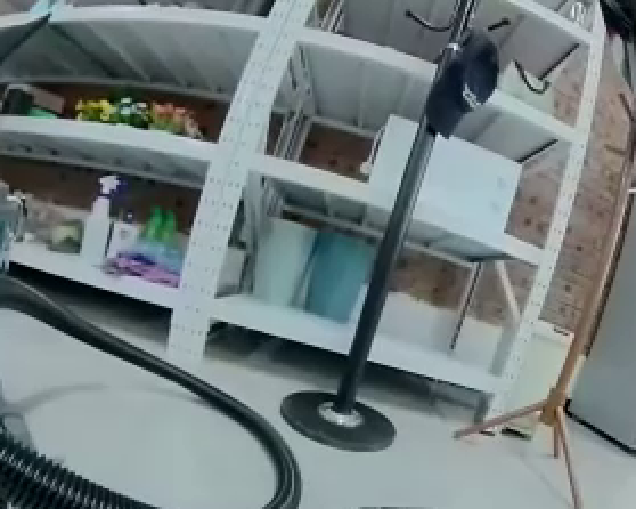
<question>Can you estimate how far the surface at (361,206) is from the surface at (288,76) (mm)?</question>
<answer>approx. 565 millimetres</answer>
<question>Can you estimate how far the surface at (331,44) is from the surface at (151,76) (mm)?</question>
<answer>approx. 1049 millimetres</answer>
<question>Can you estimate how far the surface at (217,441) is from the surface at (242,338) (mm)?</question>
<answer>approx. 786 millimetres</answer>
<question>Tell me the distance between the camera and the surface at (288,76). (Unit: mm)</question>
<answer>approx. 1262 millimetres</answer>
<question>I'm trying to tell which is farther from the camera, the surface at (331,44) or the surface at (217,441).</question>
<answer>the surface at (331,44)</answer>
